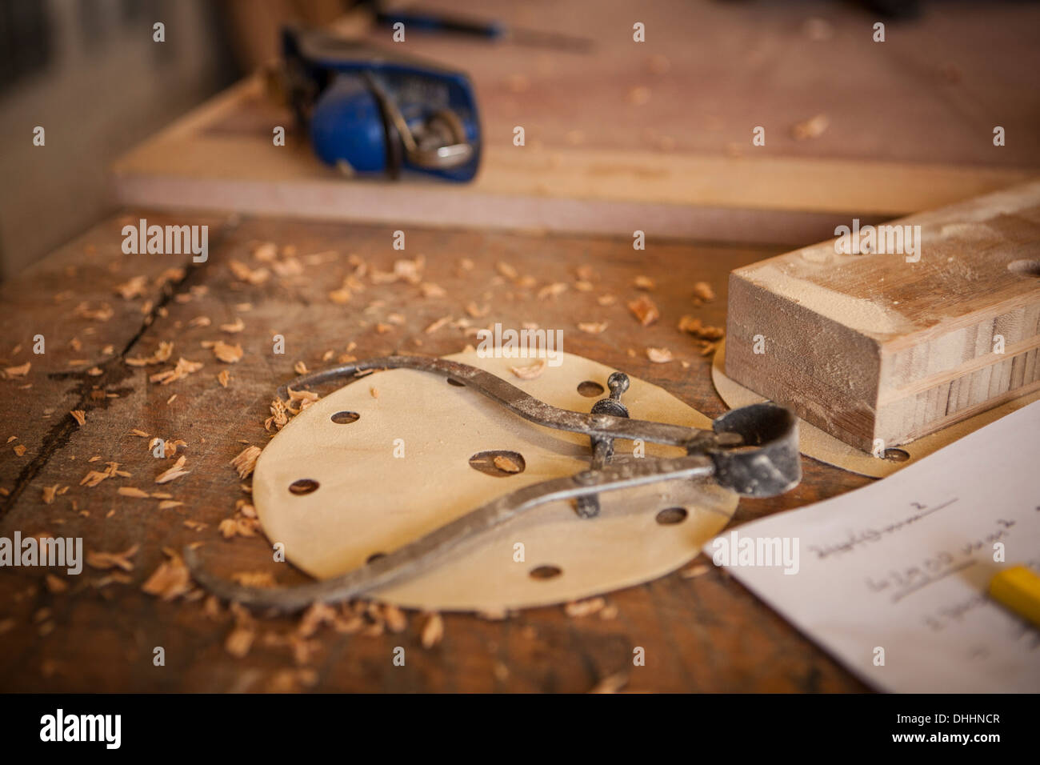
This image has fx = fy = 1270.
**Check whether the width of the blue hand plane is under 0.081 meters. Yes or no?**
yes

**need distance the metal thumbscrew near column 602, row 442 to the blue hand plane near column 382, row 108**
About 0.253 meters apart.

**Guess how far the blue hand plane is from the lens.**
The camera is 0.585 meters from the blue hand plane.

